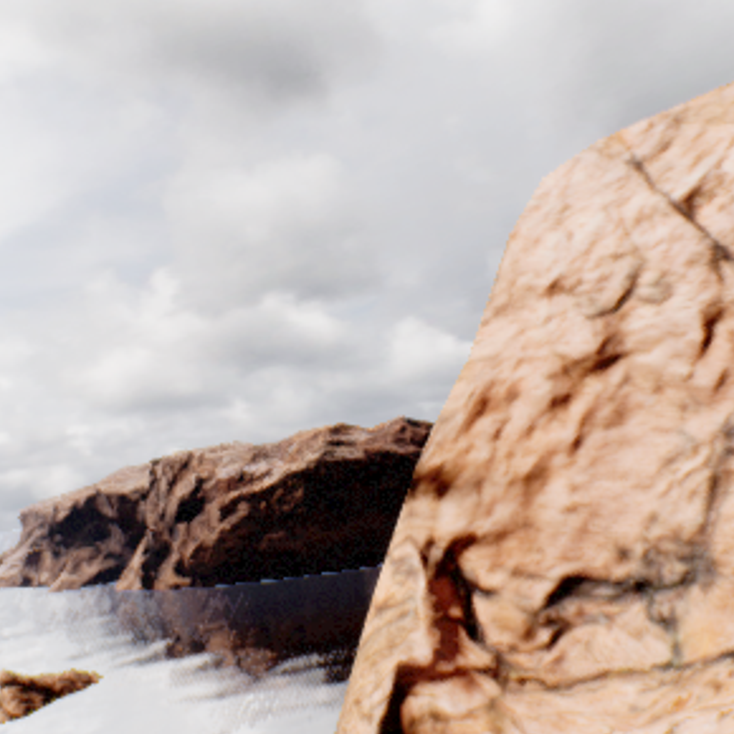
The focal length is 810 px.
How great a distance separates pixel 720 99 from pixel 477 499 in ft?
77.3

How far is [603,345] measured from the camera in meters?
39.4

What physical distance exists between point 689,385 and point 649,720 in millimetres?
13428

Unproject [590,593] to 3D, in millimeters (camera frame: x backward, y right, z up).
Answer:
(-35248, 9124, -9196)

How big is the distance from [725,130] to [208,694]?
41.2 m

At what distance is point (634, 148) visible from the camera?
4379 cm

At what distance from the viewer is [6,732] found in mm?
45697

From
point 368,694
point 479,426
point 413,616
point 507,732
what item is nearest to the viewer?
point 507,732

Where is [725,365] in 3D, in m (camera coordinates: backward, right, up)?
(-35.19, 14.87, 0.23)

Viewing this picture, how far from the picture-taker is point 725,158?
3914 cm

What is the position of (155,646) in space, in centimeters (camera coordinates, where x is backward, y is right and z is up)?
(-6363, -1655, -2130)

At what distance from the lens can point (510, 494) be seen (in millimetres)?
38494

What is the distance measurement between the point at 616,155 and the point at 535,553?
21860 millimetres

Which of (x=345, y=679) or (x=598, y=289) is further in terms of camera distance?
(x=345, y=679)

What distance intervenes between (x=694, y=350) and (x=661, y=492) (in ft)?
21.3

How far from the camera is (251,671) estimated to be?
51740mm

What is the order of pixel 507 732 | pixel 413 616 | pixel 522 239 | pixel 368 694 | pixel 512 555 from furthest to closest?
pixel 522 239, pixel 512 555, pixel 413 616, pixel 368 694, pixel 507 732

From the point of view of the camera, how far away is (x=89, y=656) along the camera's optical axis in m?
63.1

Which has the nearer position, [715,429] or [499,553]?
[715,429]

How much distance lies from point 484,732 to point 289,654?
1096 inches

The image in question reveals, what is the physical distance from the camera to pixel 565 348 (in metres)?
40.3

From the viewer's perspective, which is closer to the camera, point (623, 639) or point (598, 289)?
point (623, 639)

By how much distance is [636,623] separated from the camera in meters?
33.7
